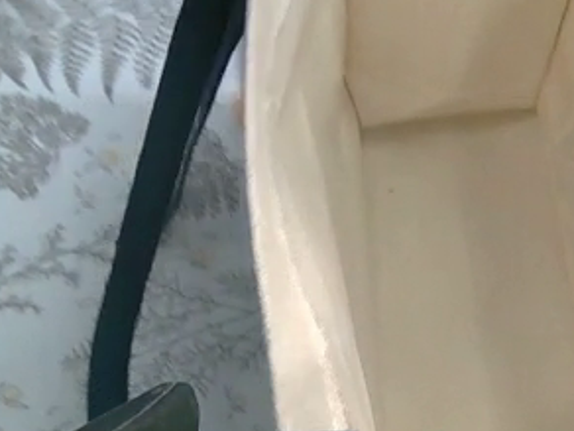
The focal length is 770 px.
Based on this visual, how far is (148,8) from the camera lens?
488mm

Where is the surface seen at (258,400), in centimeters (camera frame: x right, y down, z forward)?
(-1.5, 10.0, 41.6)

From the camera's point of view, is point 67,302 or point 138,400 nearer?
point 138,400

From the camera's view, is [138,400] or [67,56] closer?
[138,400]

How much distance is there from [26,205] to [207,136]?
0.106 meters

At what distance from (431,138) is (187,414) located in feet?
1.132

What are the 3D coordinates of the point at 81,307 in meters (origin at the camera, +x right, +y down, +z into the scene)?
(-0.104, 0.048, 0.411)

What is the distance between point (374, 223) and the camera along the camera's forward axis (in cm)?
44.4

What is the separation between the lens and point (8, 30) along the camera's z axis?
459 millimetres

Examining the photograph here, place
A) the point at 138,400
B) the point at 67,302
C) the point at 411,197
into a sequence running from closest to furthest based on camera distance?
the point at 138,400 < the point at 67,302 < the point at 411,197

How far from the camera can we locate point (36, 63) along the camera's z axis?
45.5 cm

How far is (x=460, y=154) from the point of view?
1.529 ft

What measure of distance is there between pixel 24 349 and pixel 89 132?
0.406ft

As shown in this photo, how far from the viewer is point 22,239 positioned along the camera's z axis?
1.366ft

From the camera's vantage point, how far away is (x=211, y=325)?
0.425 metres

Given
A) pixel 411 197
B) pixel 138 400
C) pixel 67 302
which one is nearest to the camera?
pixel 138 400

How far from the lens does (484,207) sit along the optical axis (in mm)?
457

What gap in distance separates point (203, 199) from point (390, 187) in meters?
0.107

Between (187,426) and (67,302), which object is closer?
(187,426)

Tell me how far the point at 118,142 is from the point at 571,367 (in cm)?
28.5

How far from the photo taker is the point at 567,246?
1.443 ft

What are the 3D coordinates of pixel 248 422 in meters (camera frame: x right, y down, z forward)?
(-0.020, 0.110, 0.410)

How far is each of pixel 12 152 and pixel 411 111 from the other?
0.717 ft
